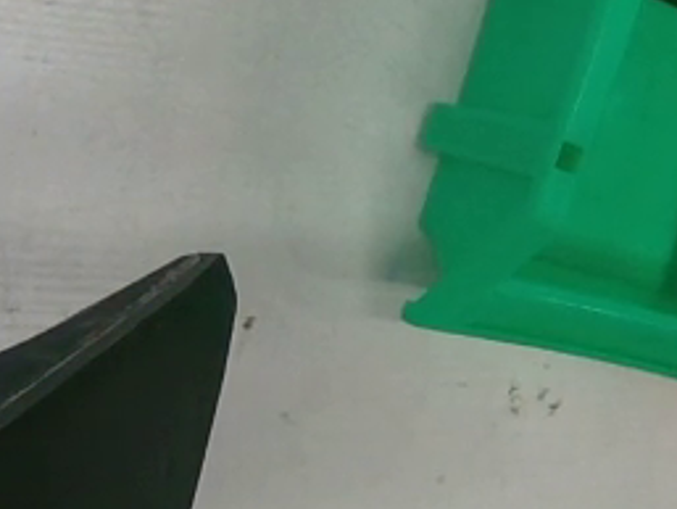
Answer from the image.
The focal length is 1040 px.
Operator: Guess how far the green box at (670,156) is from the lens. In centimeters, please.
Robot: It's 35.1 cm away.
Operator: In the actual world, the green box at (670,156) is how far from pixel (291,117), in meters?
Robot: ~0.139 m
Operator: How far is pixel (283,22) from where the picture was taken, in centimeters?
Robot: Maybe 29.4 cm.
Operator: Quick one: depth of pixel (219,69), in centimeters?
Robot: Maybe 29.1 cm.
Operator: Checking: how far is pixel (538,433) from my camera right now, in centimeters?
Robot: 35.5 cm or so.
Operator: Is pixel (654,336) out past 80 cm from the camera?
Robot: nope
